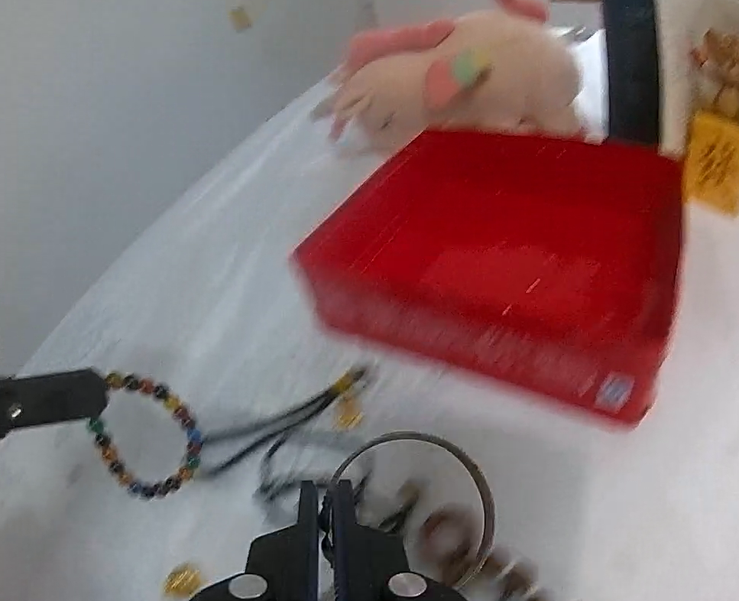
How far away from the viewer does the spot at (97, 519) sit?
Around 27 centimetres.

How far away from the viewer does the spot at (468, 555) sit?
Around 20 centimetres.

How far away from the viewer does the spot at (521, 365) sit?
Around 25 centimetres.

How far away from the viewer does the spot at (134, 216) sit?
Around 121 centimetres.

